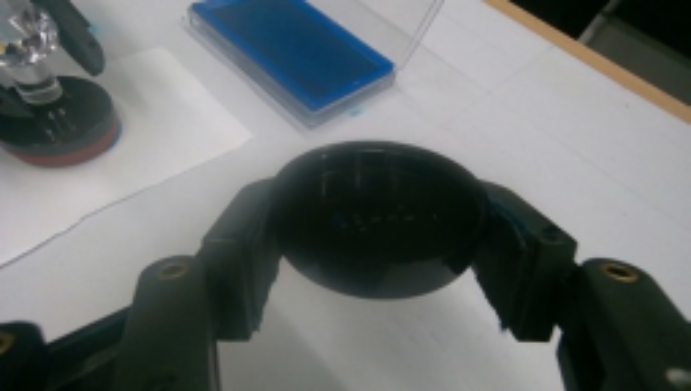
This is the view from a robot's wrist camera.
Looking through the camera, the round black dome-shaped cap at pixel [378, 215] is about 0.101 meters away.
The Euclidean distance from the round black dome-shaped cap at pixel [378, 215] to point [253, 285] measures 0.042 meters.
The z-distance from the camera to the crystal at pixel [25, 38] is 0.143 meters.
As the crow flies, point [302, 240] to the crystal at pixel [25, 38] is 0.153 meters.
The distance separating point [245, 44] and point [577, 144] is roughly 0.262 meters.
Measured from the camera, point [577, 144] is 0.277 meters away.
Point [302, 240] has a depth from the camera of 0.082 meters.
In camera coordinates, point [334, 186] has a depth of 0.110 meters.
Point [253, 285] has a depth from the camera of 0.073 meters.
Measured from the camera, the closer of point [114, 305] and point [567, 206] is point [114, 305].
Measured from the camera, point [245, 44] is 0.241 meters away.
